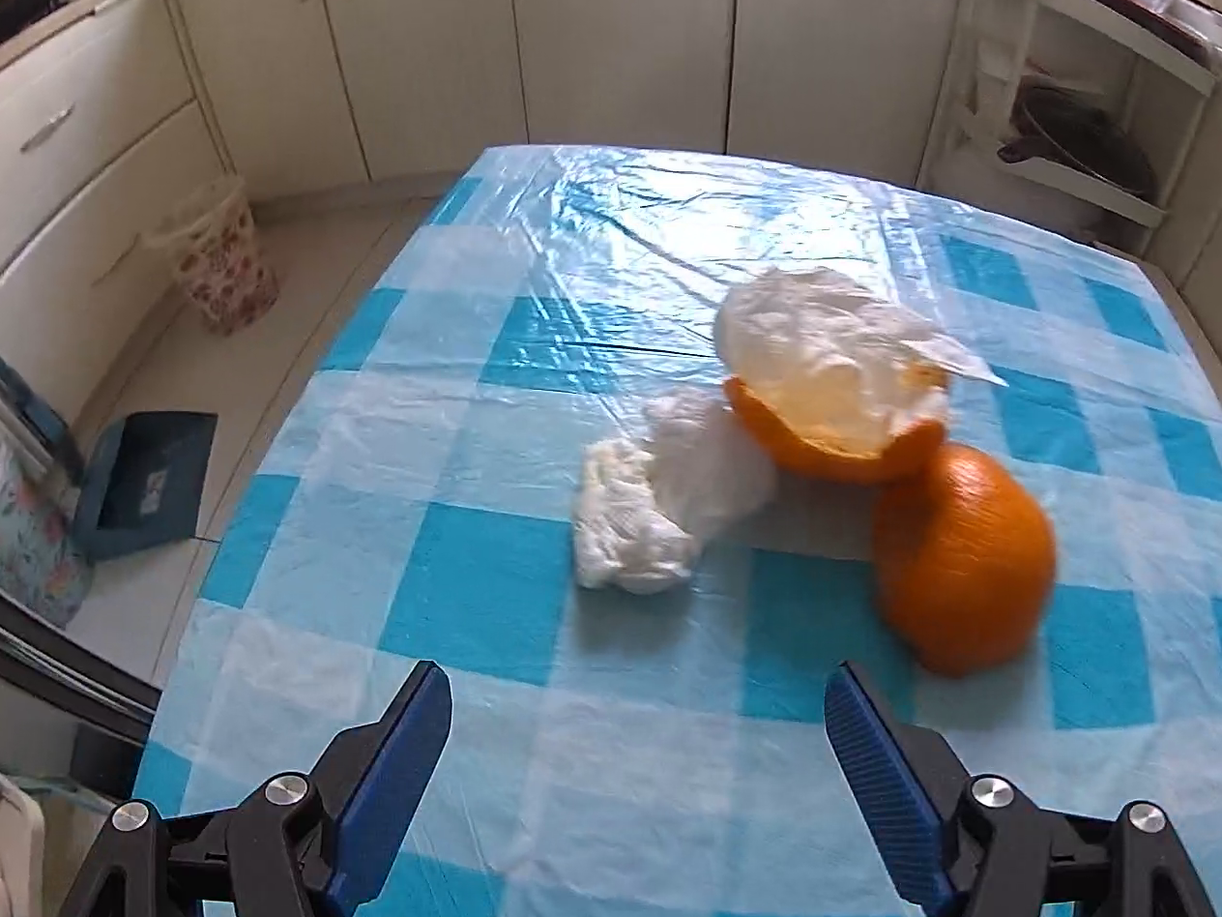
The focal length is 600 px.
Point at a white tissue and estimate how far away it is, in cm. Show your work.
Pixel: (662, 493)
Opposite edges: (575, 562), (741, 429)
Size in the image = sqrt((741 - 575)^2 + (562 - 429)^2) = 213 px
Real size ≈ 6.4 cm
Depth = focal length * real size / size in the image = 600 * 6.4 / 213 = 18.0 cm
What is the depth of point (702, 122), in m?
0.860
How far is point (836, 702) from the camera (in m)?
0.109
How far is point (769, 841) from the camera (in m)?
0.139
